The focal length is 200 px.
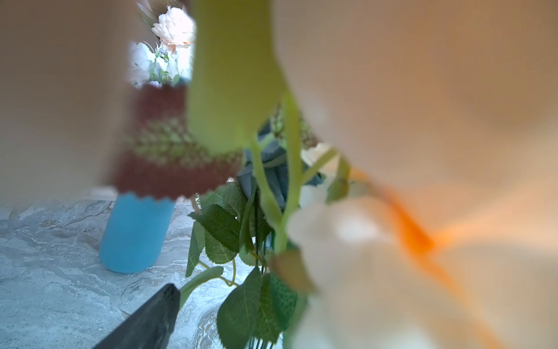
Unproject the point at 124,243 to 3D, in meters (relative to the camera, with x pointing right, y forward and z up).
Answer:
(-0.247, 0.324, -0.098)

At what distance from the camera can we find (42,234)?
0.335 m

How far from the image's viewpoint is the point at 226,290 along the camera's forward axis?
422mm

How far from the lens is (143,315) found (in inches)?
2.84

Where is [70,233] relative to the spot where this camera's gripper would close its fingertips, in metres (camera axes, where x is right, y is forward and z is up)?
(-0.373, 0.264, -0.040)

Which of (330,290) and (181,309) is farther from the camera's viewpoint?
(181,309)

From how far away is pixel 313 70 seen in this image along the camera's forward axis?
0.124 feet

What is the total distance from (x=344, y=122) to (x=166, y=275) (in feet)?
1.483

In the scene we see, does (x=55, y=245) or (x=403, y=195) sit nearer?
(x=403, y=195)

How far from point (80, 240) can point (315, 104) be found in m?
0.495

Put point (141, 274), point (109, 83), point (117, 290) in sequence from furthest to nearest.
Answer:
point (141, 274)
point (117, 290)
point (109, 83)

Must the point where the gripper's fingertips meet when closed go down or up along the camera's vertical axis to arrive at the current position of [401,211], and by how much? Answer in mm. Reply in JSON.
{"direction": "up", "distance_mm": 45}

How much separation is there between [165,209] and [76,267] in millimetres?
165

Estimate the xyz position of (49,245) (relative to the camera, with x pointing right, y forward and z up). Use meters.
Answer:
(-0.375, 0.326, -0.102)

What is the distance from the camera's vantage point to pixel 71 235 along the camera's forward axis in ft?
1.172

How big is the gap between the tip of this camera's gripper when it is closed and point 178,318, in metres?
0.339

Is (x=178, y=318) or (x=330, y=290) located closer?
(x=330, y=290)

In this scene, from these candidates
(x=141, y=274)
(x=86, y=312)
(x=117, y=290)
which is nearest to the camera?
(x=86, y=312)

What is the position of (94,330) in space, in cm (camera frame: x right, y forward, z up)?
(-25.0, 27.2, -19.6)

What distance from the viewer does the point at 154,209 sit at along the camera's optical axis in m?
0.319

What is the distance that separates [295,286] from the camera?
4.9 centimetres

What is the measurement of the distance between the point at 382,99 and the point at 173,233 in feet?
1.746

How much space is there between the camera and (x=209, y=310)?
0.372 metres

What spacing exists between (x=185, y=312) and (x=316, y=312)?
397 millimetres

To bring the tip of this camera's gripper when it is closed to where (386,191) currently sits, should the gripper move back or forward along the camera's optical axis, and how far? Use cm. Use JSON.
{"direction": "back", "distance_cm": 5.4}

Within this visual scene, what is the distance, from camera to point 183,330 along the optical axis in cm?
32.5
